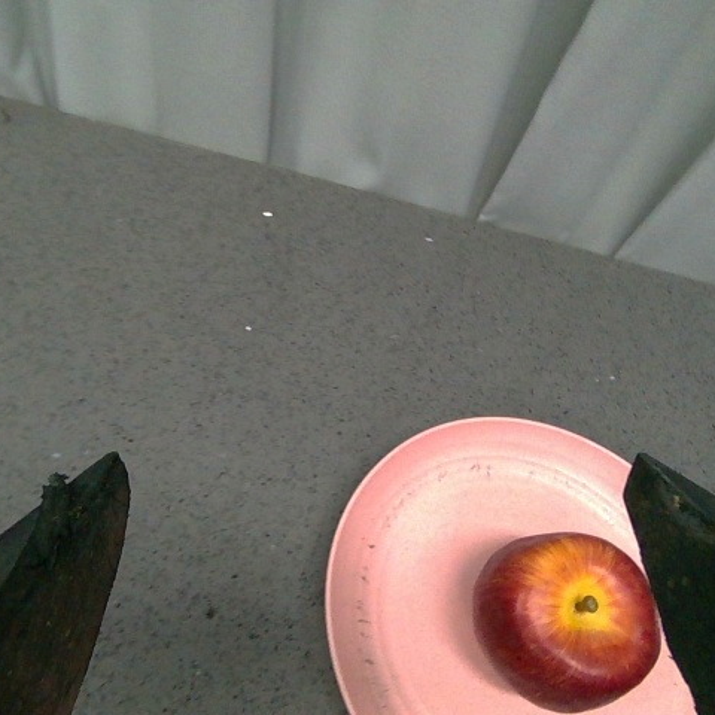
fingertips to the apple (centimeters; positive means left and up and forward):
(-10, -15, 9)
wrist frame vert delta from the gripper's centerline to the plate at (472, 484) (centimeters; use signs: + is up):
-18
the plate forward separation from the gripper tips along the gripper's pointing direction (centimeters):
20
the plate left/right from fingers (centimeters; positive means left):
-9
